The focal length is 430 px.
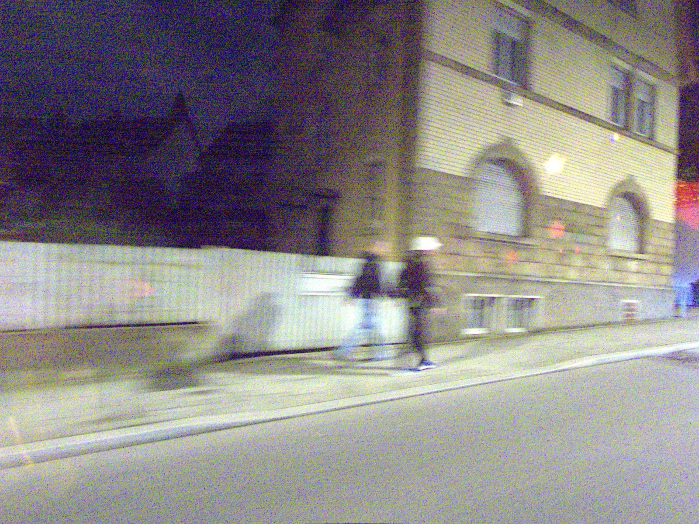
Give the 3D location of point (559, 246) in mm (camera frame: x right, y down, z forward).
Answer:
(4814, -344, 9746)

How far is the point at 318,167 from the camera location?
11500 millimetres

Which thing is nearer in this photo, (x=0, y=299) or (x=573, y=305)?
(x=0, y=299)

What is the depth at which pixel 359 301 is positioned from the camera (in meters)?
5.92

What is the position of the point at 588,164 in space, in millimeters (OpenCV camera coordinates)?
(5813, -2267, 10352)

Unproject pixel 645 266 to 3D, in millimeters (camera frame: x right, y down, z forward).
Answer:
(8116, 119, 11587)

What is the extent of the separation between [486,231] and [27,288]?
24.4 ft

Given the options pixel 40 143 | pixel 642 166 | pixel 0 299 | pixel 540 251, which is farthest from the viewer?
pixel 40 143

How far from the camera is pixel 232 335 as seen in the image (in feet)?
20.3

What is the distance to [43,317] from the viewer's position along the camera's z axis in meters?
5.02

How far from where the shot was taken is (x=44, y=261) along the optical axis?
502cm

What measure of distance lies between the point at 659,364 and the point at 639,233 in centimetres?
654

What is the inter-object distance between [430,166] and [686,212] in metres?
16.4

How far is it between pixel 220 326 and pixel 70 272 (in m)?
1.97

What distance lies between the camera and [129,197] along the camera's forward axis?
13656 mm

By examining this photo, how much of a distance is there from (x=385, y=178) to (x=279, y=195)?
6546 millimetres

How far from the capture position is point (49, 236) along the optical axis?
240 inches

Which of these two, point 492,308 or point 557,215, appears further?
point 557,215

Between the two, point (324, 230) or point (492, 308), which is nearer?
point (492, 308)

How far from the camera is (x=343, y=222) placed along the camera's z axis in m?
10.1

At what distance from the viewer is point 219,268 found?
5.96m

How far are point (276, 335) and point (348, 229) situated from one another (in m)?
4.03

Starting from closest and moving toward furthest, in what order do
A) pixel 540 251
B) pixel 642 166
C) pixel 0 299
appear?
pixel 0 299, pixel 540 251, pixel 642 166
